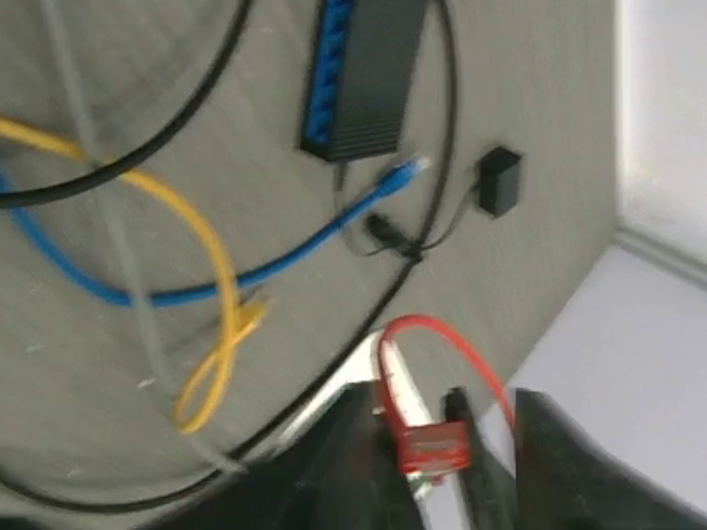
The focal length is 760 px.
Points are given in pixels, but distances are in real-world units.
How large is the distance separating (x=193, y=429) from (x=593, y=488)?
1.417 feet

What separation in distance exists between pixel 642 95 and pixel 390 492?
2.430 feet

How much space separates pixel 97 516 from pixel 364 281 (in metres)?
0.240

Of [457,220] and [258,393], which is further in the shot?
[457,220]

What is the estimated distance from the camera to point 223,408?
52.0 centimetres

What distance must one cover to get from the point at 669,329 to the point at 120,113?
78.8 centimetres

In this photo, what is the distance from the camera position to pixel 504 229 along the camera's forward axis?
72.5 cm

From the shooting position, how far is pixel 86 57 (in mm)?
342

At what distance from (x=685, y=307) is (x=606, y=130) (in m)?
0.298

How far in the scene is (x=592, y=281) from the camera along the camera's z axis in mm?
1008

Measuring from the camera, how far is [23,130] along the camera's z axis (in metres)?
0.329

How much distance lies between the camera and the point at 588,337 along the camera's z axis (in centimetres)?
96.9

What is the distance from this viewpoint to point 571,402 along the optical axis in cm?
93.2

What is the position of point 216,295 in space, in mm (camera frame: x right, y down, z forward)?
(-79, 19, 467)

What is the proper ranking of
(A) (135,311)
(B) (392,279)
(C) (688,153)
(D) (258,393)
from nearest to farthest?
(A) (135,311) < (D) (258,393) < (B) (392,279) < (C) (688,153)

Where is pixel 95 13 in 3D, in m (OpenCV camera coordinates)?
(-0.105, -0.104, 0.336)

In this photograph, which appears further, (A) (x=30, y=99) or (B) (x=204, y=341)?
(B) (x=204, y=341)

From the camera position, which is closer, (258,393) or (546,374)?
(258,393)

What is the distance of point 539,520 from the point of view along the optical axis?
10.8 centimetres

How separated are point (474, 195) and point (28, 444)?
0.392 meters

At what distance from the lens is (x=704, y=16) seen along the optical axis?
2.165 ft

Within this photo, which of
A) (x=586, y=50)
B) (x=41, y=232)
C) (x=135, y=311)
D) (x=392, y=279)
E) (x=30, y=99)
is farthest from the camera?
(x=586, y=50)

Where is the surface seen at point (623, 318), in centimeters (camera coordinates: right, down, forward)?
(35.9, 7.1, 96.7)
